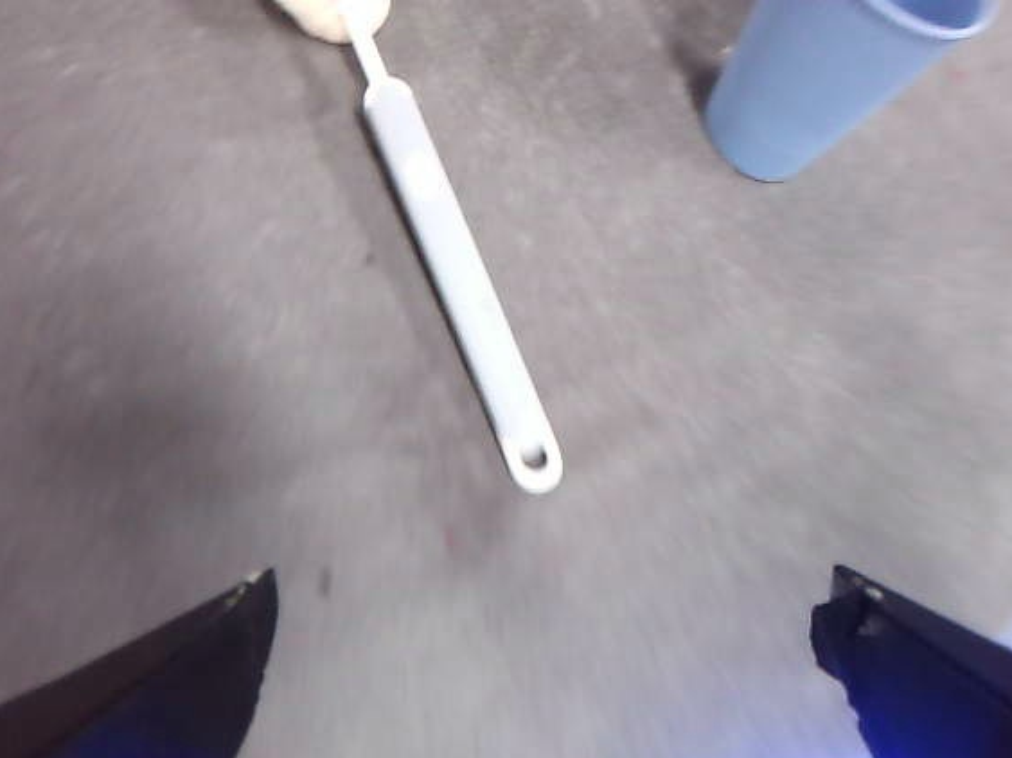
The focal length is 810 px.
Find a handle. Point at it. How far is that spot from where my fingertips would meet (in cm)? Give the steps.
Where the fingertips would meet: at (552, 596), depth ≈ 13.3 cm
Handle: at (525, 435), depth ≈ 29.1 cm
Ahead = object depth - fingertip depth = 29.1 - 13.3 = 15.8 cm
Right of the fingertips ≈ -1.0 cm
Down from the fingertips ≈ -2.6 cm
Total distance = sqrt(ahead^2 + right^2 + down^2) = sqrt(15.8^2 + (-1.0)^2 + (-2.6)^2) = 16.0 cm
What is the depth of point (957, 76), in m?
0.465
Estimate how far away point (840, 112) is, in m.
0.340
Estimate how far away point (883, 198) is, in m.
0.410
